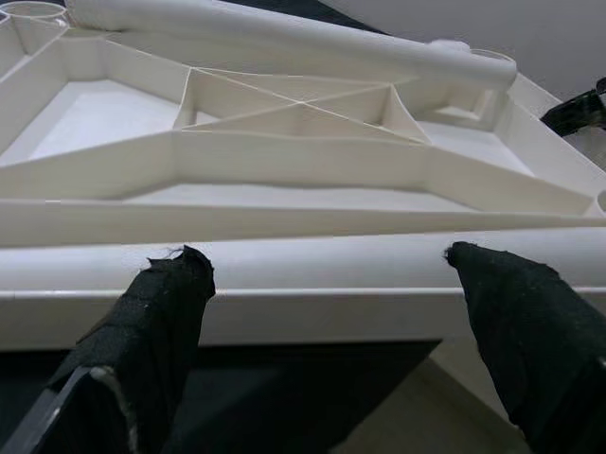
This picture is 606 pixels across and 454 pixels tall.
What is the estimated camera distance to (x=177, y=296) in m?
0.080

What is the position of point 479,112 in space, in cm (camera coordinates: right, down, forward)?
(15.5, -10.1, 32.9)

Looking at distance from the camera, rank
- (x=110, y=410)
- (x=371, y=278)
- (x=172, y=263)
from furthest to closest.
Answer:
(x=371, y=278) → (x=172, y=263) → (x=110, y=410)

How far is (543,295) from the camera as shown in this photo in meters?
0.072

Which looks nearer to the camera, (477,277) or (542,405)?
(542,405)

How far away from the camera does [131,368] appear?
0.062m

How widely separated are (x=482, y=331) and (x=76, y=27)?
342 millimetres

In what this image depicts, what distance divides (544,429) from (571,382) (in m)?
0.011

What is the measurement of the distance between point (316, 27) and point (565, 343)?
0.283 metres

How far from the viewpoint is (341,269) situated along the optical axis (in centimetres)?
13.7

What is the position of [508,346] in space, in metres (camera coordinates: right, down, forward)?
(0.042, 0.024, 0.076)

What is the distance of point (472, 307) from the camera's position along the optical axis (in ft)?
0.299

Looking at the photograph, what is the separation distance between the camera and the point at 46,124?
22.8 cm

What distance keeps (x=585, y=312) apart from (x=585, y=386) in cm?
1.4

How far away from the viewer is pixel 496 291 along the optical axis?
3.28 inches

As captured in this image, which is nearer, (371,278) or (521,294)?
(521,294)

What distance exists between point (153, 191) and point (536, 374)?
177 millimetres

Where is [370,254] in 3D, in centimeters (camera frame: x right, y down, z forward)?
(2.5, 1.0, 14.1)

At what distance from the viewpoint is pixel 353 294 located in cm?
12.7

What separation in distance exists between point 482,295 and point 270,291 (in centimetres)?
6.4

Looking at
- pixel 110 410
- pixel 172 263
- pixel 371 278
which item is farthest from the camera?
pixel 371 278

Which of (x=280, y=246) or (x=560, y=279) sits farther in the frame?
(x=280, y=246)

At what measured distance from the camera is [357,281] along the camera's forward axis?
5.28 inches
